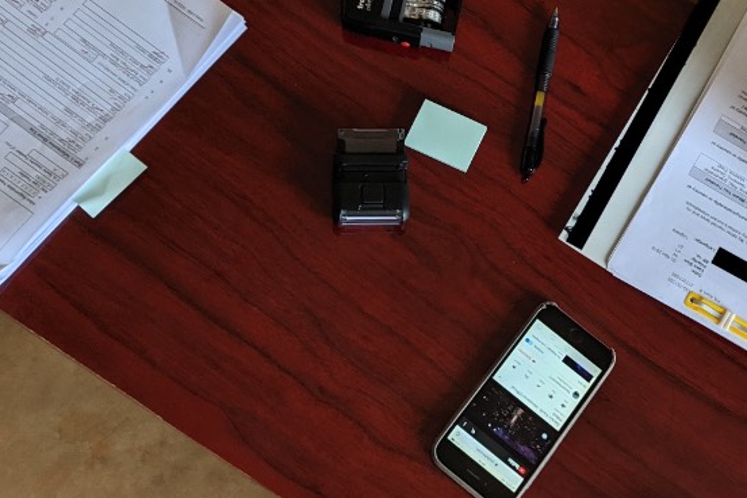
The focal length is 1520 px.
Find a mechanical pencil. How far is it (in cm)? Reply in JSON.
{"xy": [539, 100], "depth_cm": 108.1}
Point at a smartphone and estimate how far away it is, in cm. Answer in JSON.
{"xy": [523, 409], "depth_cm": 100.5}
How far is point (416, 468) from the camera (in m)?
0.99
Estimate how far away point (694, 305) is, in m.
1.04
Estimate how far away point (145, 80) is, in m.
1.05
